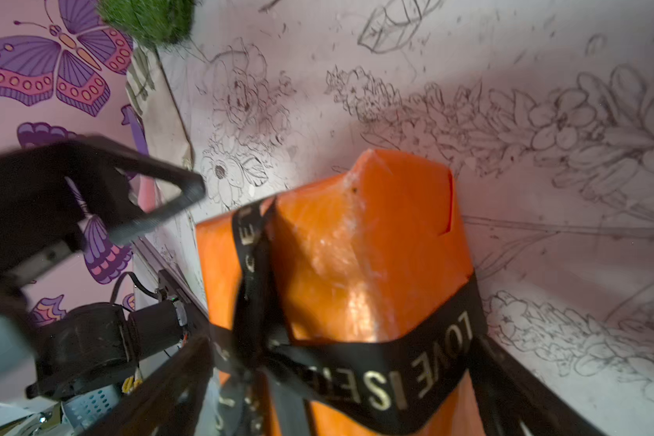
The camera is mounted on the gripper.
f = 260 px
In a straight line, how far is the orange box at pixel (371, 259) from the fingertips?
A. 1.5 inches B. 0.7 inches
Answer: A
